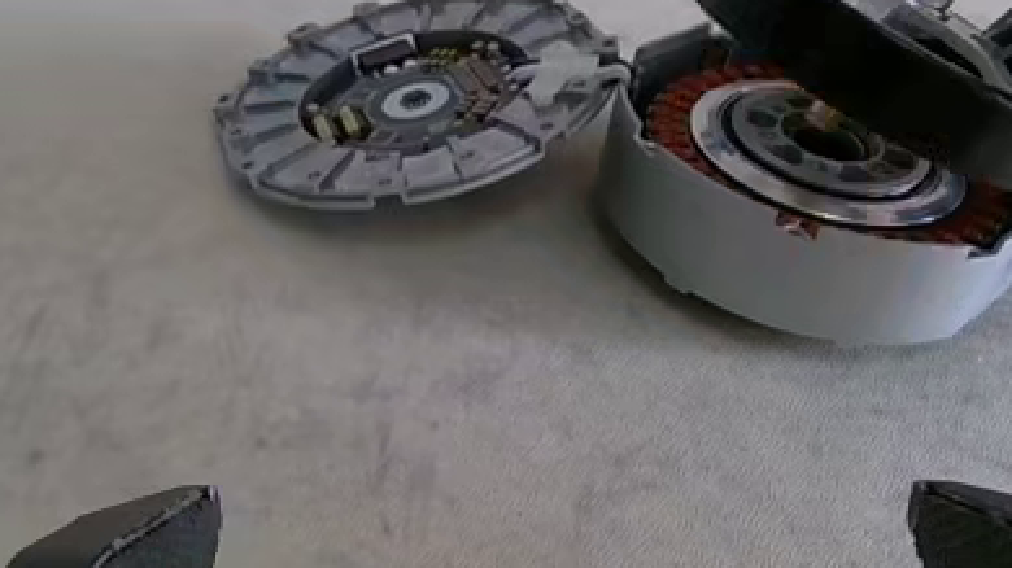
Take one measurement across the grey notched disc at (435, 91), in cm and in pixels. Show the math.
True size ~ 9.0 cm
Edges: (225, 153), (613, 40)
Apparent size = sqrt((613 - 225)**2 + (153 - 40)**2) = 404 px
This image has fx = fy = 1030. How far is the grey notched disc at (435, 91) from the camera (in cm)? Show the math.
Distance from the camera = focal length * true size / apparent size = 1030 * 9.0 / 404 = 22.9 cm
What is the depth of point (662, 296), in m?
0.209
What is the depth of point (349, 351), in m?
0.188
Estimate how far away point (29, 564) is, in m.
0.077
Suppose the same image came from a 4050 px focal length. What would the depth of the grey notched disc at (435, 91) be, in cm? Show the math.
Distance from the camera = focal length * true size / apparent size = 4050 * 9.0 / 404 = 90.2 cm
